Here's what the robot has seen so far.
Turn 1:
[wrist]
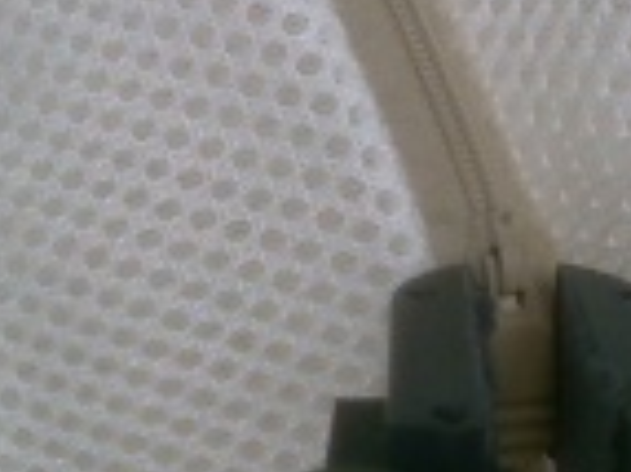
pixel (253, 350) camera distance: 101 millimetres.
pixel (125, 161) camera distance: 103 millimetres.
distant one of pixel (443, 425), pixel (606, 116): Pixel (606, 116).
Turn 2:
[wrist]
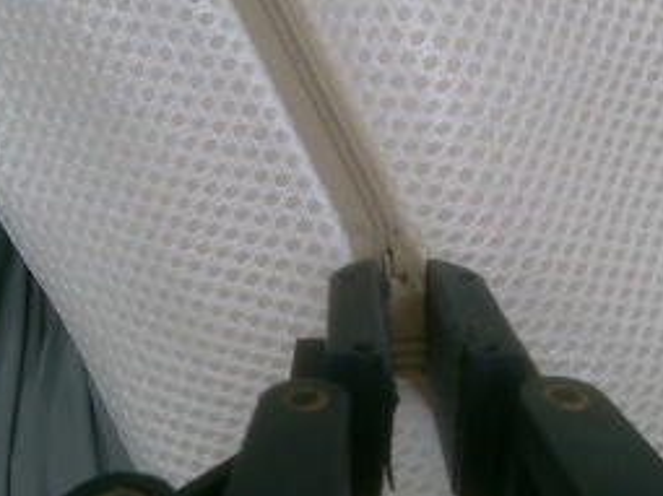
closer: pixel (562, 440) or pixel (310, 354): Pixel (562, 440).
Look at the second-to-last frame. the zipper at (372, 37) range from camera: 102 millimetres.
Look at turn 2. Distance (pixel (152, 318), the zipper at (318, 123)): 50 millimetres.
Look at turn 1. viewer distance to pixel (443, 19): 106 millimetres.
